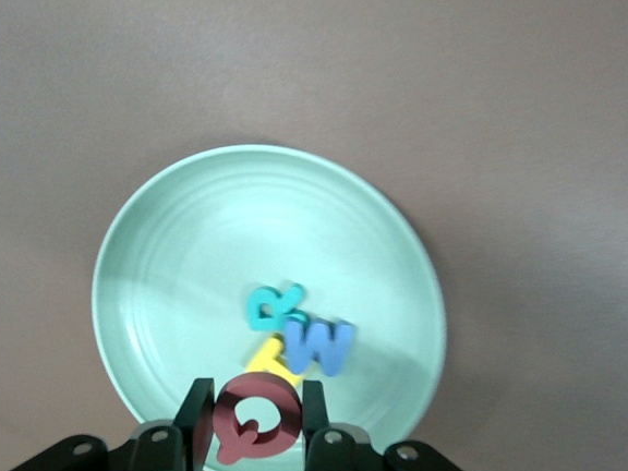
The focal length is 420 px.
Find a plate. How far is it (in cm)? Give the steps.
Position in the image: (230, 221)
Edge pixels: (95, 269), (444, 313)
Size in pixels = √((444 − 95)² + (313 − 269)²) = 352 px
Physical size ≈ 19.2 cm
Distance from the camera = focal length × physical size / size in pixels = 420 × 19.2 / 352 = 22.9 cm
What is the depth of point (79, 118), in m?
0.25
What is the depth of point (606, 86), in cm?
19.7
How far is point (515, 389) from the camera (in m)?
0.23
